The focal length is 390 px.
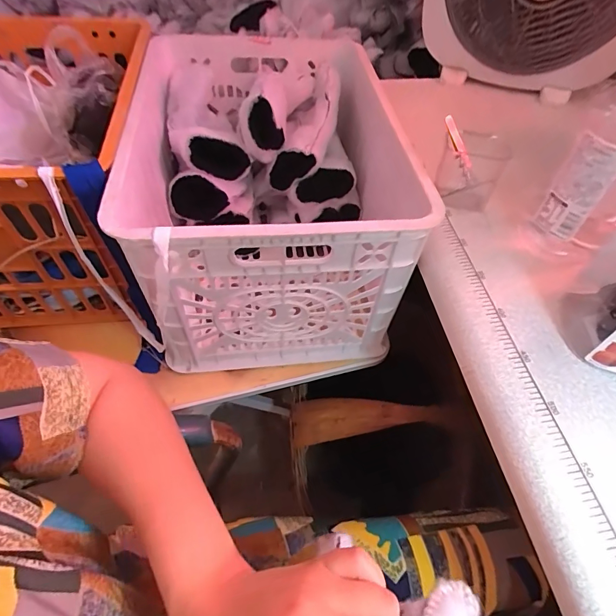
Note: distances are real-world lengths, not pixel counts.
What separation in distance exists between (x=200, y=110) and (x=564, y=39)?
0.577 metres

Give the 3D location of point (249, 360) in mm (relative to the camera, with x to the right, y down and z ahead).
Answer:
(-87, 78, 585)

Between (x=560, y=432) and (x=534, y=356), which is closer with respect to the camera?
(x=560, y=432)

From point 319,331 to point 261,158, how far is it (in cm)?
27.2

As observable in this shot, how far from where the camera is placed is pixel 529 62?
627mm

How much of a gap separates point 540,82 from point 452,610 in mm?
750

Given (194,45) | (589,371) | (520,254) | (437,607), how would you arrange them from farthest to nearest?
1. (194,45)
2. (520,254)
3. (589,371)
4. (437,607)

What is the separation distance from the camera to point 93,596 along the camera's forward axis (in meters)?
0.238

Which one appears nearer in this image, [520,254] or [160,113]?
[520,254]

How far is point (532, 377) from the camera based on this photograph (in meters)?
0.347

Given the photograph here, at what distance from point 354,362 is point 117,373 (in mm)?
358

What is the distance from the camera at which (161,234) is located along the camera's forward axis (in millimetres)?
361

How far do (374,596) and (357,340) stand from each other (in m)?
0.398

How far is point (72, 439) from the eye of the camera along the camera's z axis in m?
0.288

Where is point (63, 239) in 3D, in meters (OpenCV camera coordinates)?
(-0.301, -0.084, 0.491)

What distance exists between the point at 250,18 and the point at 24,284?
1.798 ft

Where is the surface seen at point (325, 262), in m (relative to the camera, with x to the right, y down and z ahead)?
(0.019, -0.050, 0.430)

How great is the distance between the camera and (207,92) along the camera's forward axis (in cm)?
63.4

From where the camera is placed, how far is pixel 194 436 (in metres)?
0.399

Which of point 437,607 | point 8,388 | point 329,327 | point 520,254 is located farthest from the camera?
point 329,327

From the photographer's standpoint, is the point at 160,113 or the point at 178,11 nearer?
the point at 160,113

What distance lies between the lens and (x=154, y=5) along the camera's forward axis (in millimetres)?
1099

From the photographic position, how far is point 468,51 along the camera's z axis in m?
0.701
